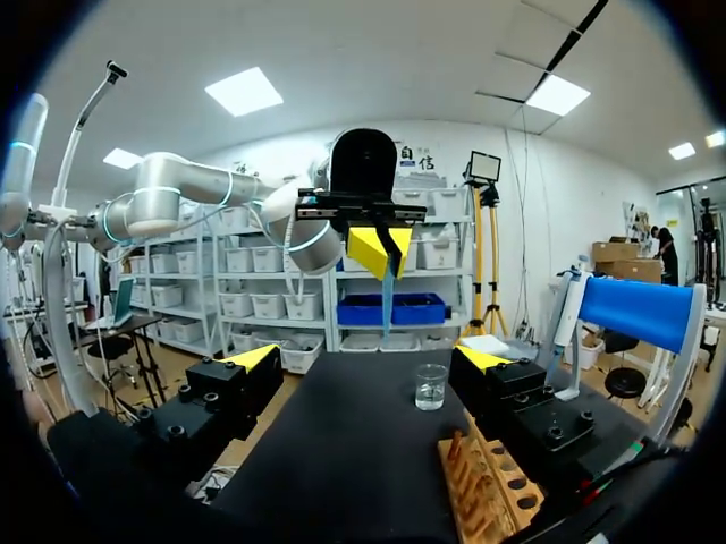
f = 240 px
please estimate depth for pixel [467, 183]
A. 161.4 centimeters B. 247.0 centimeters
A. 161.4 centimeters
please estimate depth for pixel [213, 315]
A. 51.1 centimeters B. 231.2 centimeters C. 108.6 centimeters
B. 231.2 centimeters
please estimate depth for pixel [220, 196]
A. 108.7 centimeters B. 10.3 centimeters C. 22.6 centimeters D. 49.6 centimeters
D. 49.6 centimeters
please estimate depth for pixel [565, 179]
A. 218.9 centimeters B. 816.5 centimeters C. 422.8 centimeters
A. 218.9 centimeters
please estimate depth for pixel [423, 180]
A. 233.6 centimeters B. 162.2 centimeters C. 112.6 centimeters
A. 233.6 centimeters
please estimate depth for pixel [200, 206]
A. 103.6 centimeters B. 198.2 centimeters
B. 198.2 centimeters
